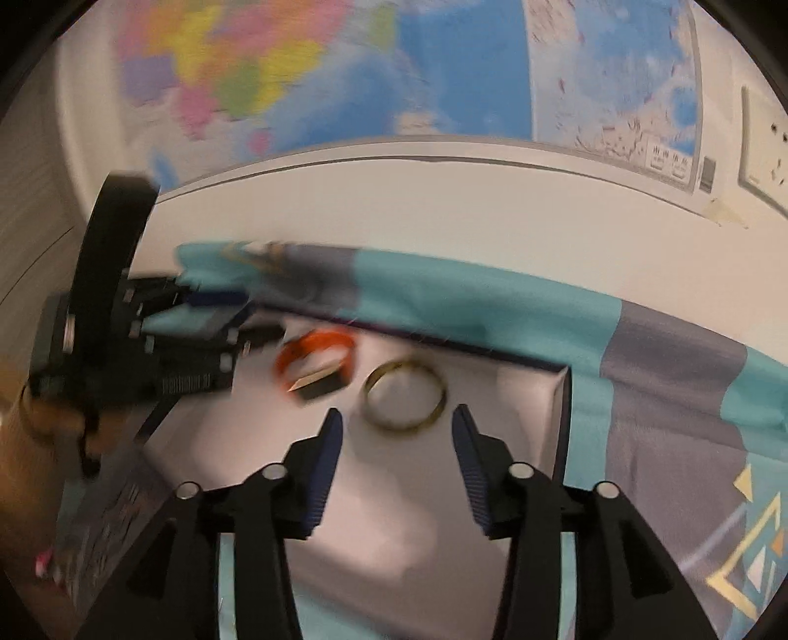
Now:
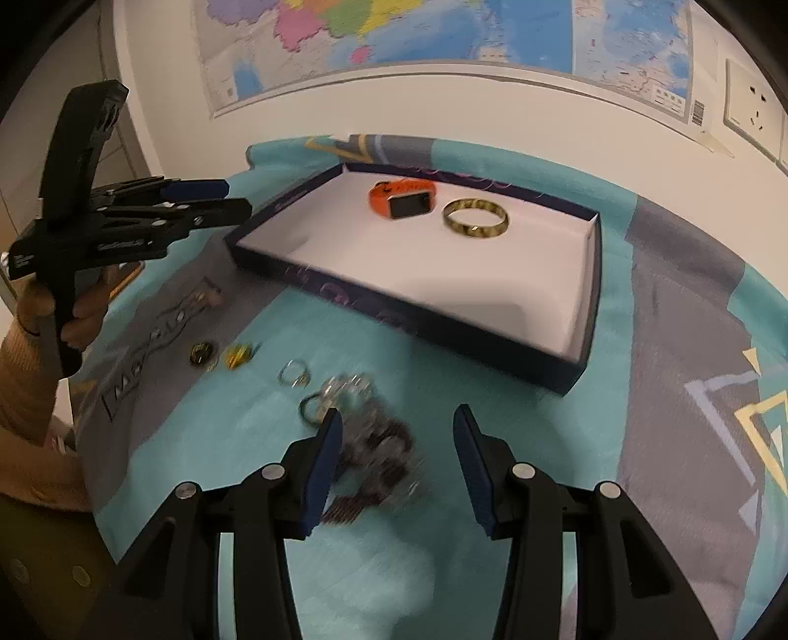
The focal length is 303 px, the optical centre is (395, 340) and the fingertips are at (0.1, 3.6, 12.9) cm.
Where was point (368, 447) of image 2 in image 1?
out of view
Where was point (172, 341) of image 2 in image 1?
[122, 545]
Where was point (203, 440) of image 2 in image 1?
out of view
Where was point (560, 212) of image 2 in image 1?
[515, 366]
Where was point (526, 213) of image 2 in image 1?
[470, 375]
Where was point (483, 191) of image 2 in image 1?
[414, 346]
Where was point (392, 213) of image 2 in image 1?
[302, 393]
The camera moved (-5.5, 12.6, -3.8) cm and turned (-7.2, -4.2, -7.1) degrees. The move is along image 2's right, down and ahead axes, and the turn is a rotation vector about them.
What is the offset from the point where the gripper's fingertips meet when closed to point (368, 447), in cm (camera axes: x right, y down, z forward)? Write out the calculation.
Same point in image 1: out of view, so can't triangulate
Depth: about 13.5 cm
Right of the camera: about -1.3 cm
Down from the camera: about 5.0 cm
Offset = (right, down, depth) - fingertips = (-1.3, 5.0, 13.5) - (0.1, 3.6, 12.9) = (-1.4, 1.4, 0.6) cm
Would closing now pinch that exact spot? maybe
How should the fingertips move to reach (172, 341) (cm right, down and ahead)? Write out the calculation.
Same point in image 1: (122, 545)
Lens distortion: too large to triangulate
Depth: about 20.6 cm
Right of the camera: about -19.0 cm
Down from the camera: about 0.0 cm
Offset = (right, down, depth) - fingertips = (-19.0, 0.0, 20.6) - (0.1, 3.6, 12.9) = (-19.1, -3.6, 7.7) cm
Would closing now pinch that exact spot? no
